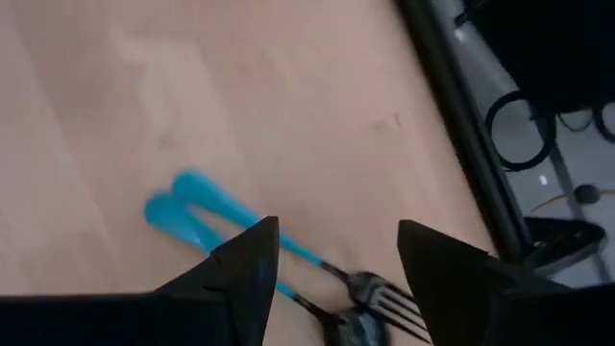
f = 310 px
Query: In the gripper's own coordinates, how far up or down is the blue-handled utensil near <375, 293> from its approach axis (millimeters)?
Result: 101 millimetres down.
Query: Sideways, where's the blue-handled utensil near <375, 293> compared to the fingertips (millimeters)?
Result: 36 millimetres to the right.
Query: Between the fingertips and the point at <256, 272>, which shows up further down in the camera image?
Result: The point at <256, 272>.
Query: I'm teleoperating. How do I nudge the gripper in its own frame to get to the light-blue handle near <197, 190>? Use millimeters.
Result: 83 millimetres to the left, then 24 millimetres down, then 87 millimetres forward.
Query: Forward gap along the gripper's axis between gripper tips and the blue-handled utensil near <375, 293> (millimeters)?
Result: Around 82 millimetres.
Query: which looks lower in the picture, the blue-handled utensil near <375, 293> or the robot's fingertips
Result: The blue-handled utensil near <375, 293>.
